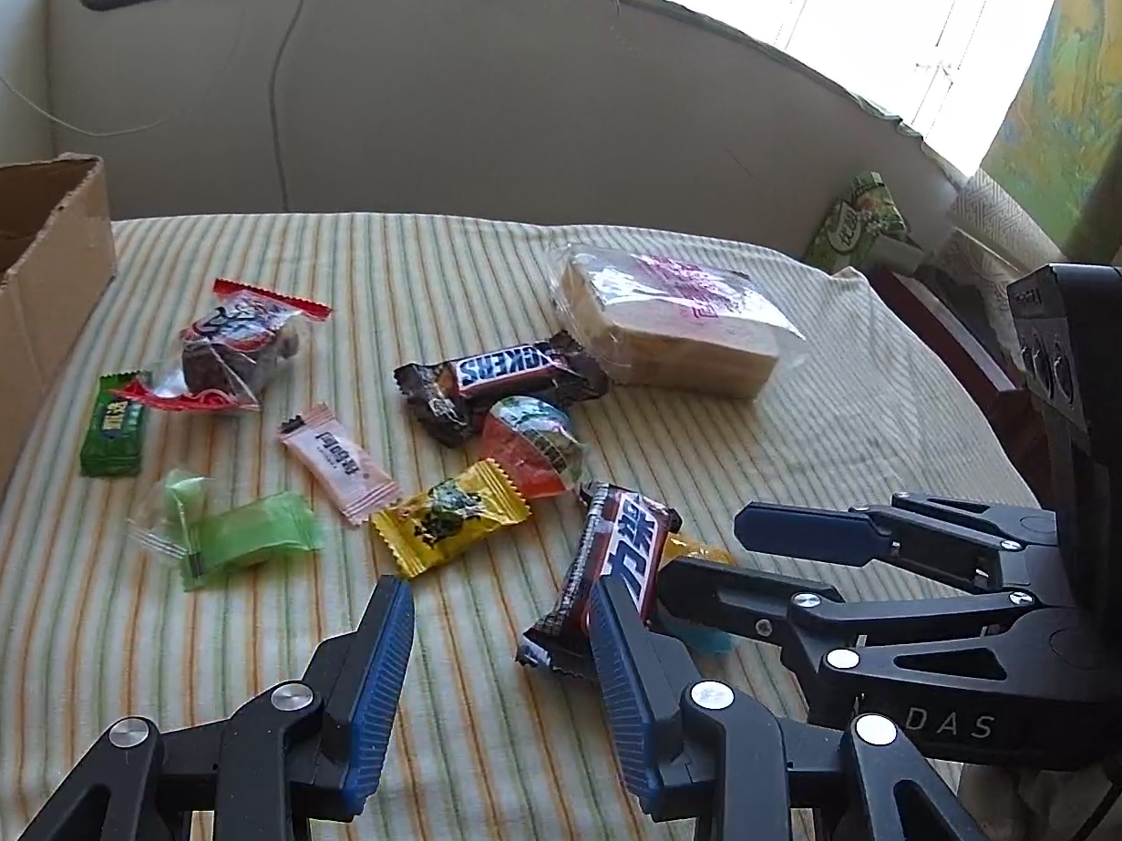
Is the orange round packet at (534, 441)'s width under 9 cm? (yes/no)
yes
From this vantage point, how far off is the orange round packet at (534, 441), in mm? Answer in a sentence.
The distance between the lens and the orange round packet at (534, 441) is 194 mm.
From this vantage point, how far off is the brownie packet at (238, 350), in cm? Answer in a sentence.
The estimated depth of the brownie packet at (238, 350) from the camera is 17.5 cm.
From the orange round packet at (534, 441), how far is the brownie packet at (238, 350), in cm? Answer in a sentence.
The real-world distance between the orange round packet at (534, 441) and the brownie packet at (238, 350) is approximately 10.8 cm.
